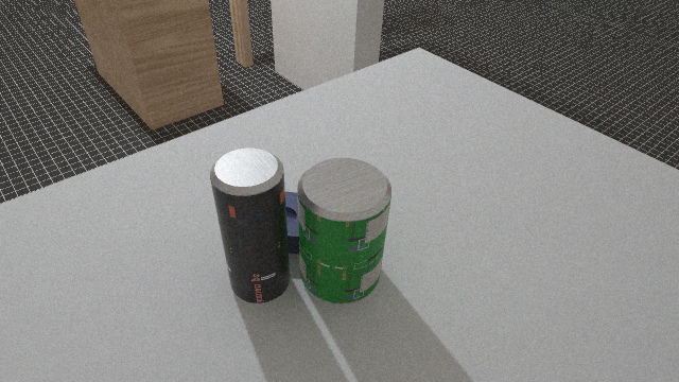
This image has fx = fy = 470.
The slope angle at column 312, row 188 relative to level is 0°.
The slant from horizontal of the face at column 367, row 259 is 90°.
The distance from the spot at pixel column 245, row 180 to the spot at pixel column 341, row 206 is 0.07 m.
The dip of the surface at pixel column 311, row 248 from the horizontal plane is 90°.
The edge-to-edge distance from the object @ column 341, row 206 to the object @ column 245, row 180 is 0.01 m.
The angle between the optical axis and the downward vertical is 49°.
